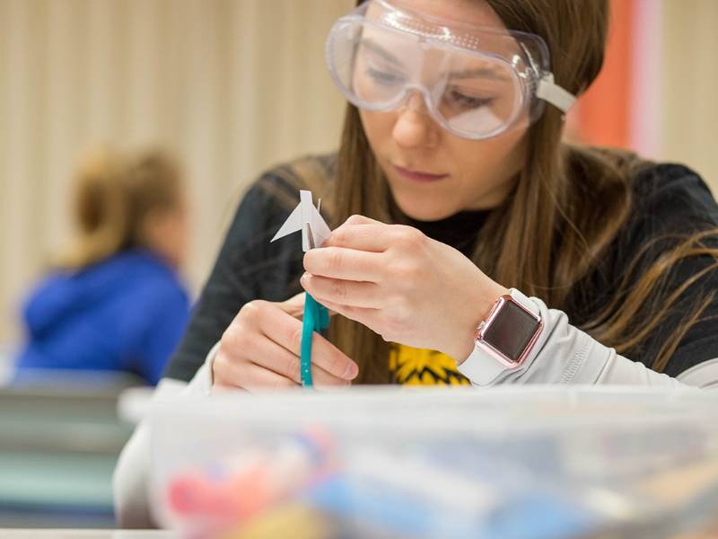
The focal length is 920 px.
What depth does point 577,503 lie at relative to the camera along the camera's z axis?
0.52 m

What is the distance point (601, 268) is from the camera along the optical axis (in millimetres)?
1193

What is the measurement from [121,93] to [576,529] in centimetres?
473

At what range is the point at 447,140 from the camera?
110 centimetres

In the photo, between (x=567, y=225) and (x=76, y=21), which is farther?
(x=76, y=21)

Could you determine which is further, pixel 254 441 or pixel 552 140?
pixel 552 140

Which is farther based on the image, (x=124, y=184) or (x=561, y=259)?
(x=124, y=184)

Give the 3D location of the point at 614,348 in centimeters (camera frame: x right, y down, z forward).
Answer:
(30, 9, 108)

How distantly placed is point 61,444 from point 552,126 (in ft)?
5.09

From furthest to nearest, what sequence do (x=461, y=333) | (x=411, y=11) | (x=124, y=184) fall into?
(x=124, y=184), (x=411, y=11), (x=461, y=333)

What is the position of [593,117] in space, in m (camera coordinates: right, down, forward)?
(1.17, -0.76, 4.59)

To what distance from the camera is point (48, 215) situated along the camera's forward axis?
4.96 metres

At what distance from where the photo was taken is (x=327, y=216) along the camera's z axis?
1197mm

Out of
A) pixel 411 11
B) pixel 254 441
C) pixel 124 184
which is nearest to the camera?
pixel 254 441

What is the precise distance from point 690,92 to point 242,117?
230 cm

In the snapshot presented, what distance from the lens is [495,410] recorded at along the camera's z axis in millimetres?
544

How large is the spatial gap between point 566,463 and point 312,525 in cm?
15

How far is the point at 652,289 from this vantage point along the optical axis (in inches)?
44.5

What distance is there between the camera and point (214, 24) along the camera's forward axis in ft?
16.1

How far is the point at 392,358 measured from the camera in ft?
3.95

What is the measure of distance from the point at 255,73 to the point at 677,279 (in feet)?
13.2

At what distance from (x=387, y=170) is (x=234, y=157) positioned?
3845 millimetres

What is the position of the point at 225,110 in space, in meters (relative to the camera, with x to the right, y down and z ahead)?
(-0.71, -0.84, 4.91)
